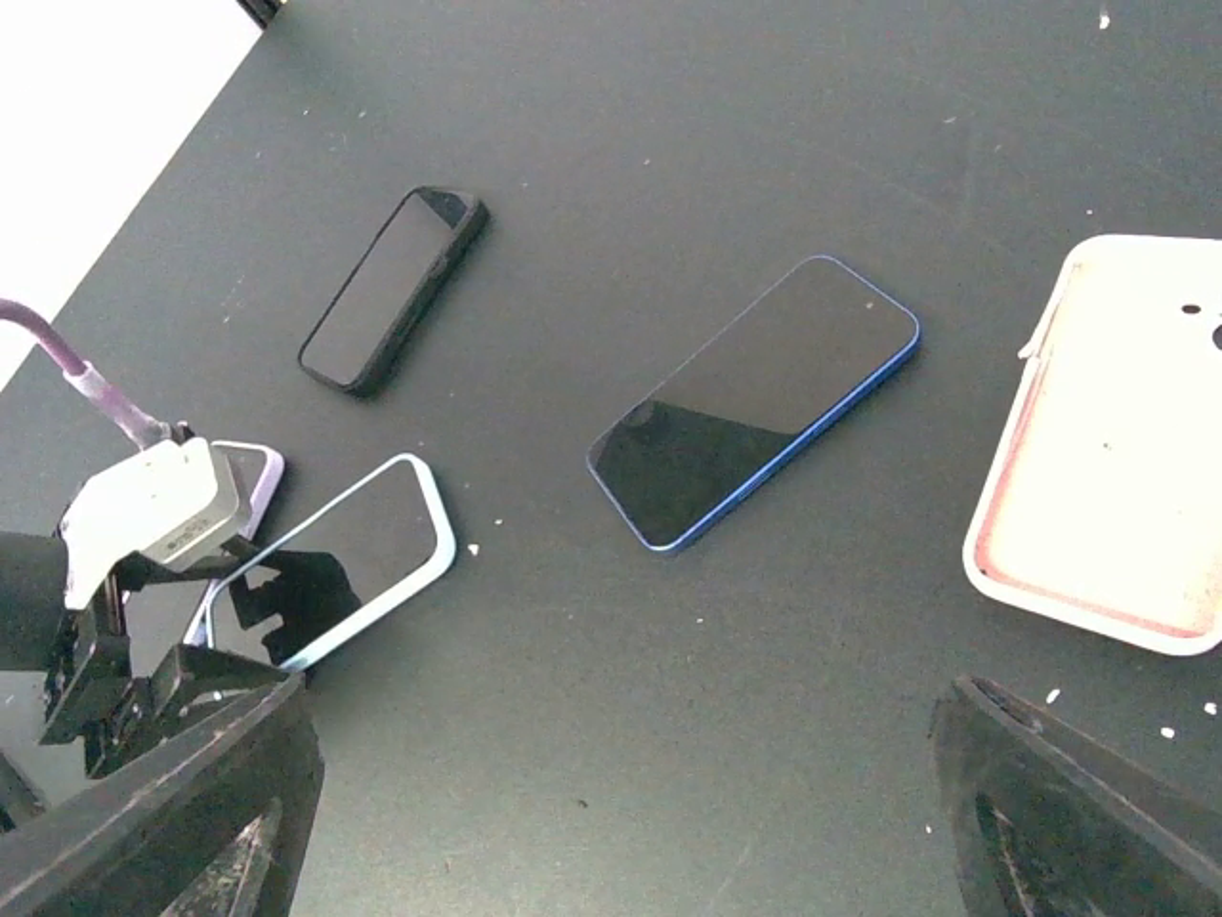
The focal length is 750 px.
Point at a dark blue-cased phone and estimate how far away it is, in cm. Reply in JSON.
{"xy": [825, 335], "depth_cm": 32.5}
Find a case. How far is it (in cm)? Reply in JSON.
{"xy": [1096, 524], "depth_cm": 25.0}
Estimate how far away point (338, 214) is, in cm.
55.9
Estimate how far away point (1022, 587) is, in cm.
25.1
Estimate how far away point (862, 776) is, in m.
0.251
